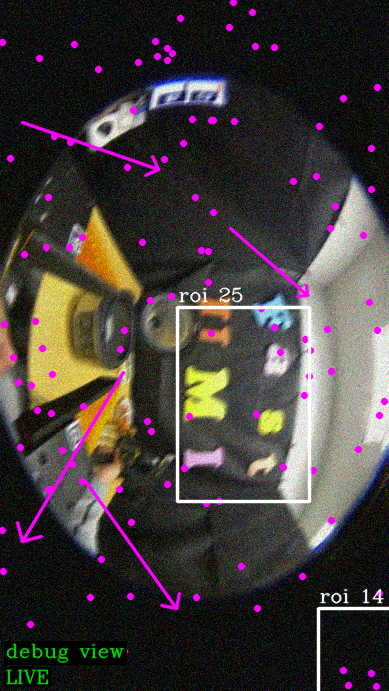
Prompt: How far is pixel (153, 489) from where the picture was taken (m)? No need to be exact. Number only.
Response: 0.91

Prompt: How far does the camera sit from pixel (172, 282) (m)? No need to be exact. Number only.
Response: 1.06

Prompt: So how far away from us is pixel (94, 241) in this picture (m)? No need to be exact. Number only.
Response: 0.08

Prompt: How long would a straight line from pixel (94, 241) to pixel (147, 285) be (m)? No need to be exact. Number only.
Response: 1.06

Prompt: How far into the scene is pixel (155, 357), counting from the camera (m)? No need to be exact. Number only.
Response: 1.03

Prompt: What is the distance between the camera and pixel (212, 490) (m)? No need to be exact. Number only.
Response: 0.94

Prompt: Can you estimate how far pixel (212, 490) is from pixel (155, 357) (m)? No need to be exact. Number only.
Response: 1.11

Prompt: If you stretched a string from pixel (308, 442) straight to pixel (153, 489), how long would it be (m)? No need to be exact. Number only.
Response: 1.68

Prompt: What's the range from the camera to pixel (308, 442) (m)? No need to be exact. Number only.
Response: 1.13

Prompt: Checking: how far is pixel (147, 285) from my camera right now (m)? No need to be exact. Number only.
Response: 1.06

